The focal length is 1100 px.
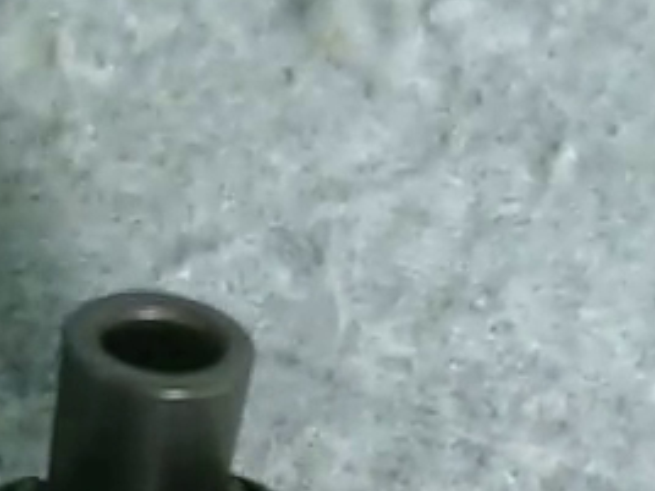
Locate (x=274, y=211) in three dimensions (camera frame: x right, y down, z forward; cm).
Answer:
(-0.8, -0.5, 17.6)

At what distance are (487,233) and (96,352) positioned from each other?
0.296ft

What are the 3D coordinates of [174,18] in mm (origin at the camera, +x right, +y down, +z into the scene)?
(-25, -37, 182)

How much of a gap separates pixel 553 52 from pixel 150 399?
118mm

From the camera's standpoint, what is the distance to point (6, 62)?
0.564 ft

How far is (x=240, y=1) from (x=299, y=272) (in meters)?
0.047

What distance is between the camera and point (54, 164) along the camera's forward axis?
0.169 meters

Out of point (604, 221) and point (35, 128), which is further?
point (604, 221)

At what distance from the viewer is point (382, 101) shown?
0.187 meters

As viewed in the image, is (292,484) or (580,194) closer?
(292,484)

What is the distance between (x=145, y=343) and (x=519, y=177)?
0.089 metres

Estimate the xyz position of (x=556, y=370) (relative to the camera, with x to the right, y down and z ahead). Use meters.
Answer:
(0.036, 0.020, 0.181)

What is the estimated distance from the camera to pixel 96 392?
4.22 inches

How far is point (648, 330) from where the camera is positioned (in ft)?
0.613

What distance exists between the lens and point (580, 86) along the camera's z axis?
0.648 ft

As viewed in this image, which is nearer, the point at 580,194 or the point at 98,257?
the point at 98,257

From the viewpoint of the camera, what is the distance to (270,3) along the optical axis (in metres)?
0.187

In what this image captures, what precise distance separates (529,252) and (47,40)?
8.5cm

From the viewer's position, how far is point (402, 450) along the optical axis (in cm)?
17.0

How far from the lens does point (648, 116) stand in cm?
19.9
